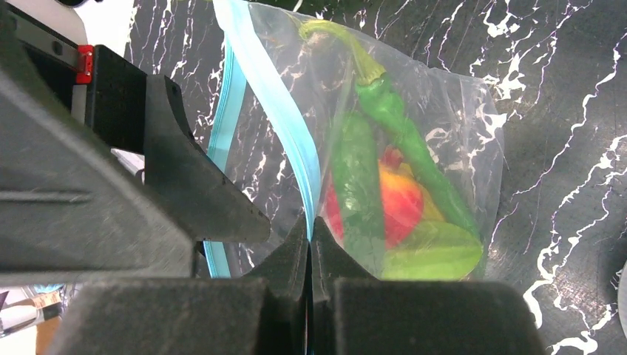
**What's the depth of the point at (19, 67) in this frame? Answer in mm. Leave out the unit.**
91

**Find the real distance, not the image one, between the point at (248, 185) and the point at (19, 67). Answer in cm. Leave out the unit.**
37.3

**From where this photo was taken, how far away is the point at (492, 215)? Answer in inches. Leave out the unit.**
12.0

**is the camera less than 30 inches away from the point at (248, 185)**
Yes.

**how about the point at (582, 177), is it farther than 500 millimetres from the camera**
No.

